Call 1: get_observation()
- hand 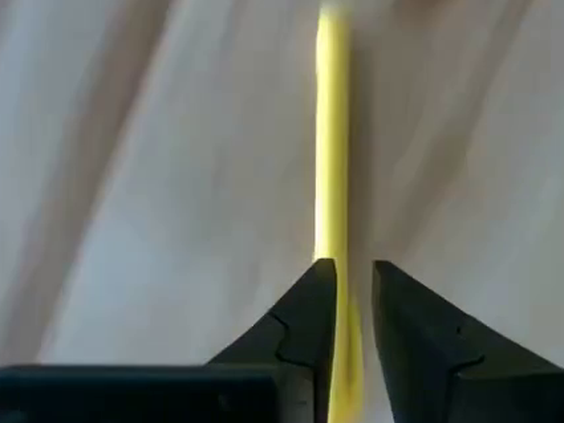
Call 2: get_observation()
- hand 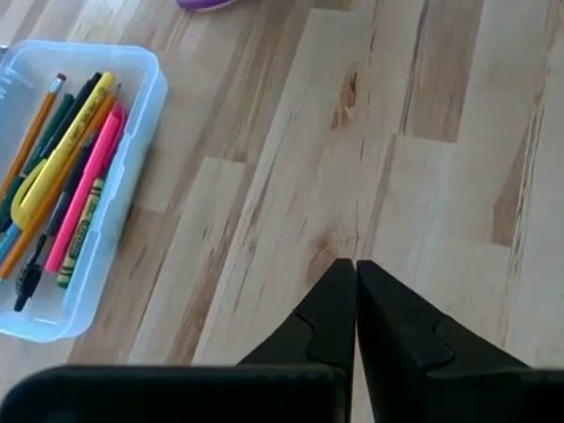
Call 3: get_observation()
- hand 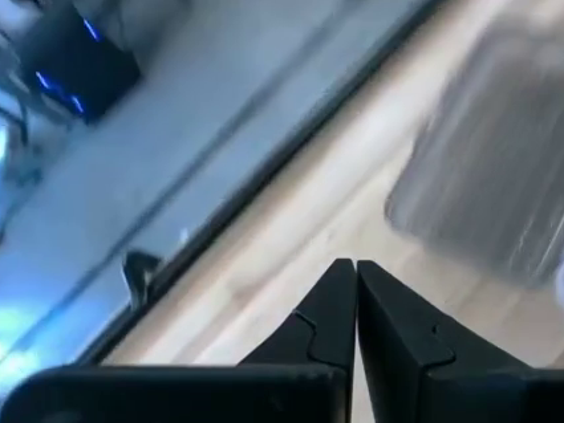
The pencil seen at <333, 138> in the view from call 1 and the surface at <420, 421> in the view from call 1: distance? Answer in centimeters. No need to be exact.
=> About 8 cm apart.
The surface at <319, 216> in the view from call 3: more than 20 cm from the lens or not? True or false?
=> True.
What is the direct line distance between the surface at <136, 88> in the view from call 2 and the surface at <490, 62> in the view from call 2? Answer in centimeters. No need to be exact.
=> I get 27 cm.
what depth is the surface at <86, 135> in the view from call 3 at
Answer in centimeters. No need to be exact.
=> The camera is 305 cm from the surface at <86, 135> in the view from call 3.
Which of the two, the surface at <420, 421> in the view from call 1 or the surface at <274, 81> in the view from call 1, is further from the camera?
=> the surface at <274, 81> in the view from call 1
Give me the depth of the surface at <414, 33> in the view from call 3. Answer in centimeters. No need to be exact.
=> The depth is 48 cm.
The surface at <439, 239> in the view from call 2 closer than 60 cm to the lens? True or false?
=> True.
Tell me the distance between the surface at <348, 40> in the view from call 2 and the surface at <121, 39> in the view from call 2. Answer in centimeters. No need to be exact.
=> About 20 cm apart.
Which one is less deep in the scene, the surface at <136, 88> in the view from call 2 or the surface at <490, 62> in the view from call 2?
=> The surface at <490, 62> in the view from call 2, I think.
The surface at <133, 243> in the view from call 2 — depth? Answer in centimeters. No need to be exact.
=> Its depth is about 32 cm.
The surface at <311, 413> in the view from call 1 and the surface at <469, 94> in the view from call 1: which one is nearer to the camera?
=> That would be the surface at <311, 413> in the view from call 1.
